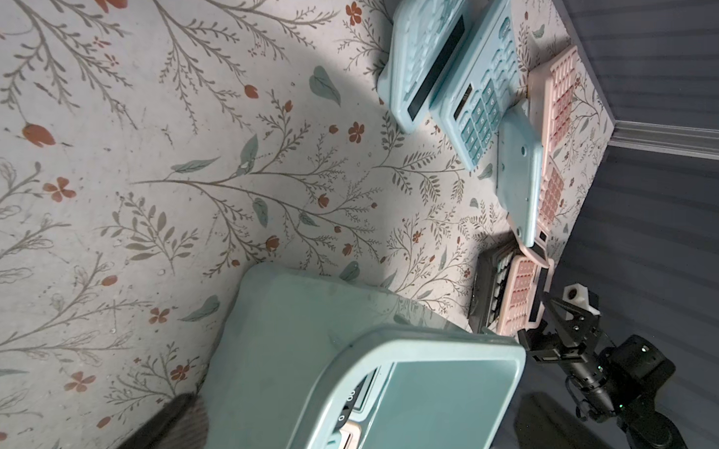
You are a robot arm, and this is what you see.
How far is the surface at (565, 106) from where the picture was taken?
Close to 454mm.

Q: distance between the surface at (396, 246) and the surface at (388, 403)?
About 147mm apart.

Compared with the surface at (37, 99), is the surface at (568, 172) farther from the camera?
yes

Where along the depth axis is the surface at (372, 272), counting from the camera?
I'd say 342mm.

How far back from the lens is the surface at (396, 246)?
Depth: 354mm.

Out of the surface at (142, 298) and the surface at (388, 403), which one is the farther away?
Looks like the surface at (388, 403).

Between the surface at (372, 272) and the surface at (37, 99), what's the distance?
About 270mm, straight-line.

